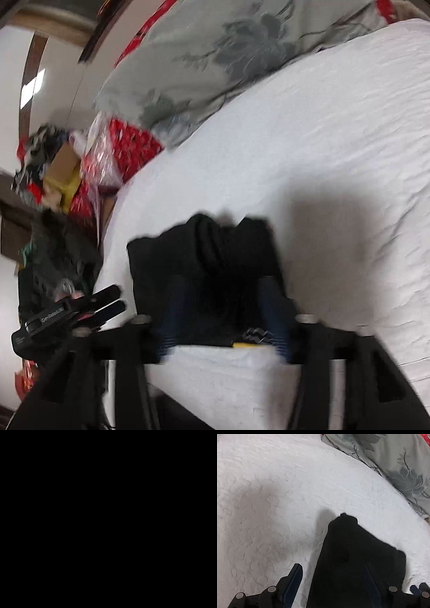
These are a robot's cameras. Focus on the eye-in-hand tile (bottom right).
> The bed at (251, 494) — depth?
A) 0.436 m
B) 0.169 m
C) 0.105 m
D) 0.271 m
B
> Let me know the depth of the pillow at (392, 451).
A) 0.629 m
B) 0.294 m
B
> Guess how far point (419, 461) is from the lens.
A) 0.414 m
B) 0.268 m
B
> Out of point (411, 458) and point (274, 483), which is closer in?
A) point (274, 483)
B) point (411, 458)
A
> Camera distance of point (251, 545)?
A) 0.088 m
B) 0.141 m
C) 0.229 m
B
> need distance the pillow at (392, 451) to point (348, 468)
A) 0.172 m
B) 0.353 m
A
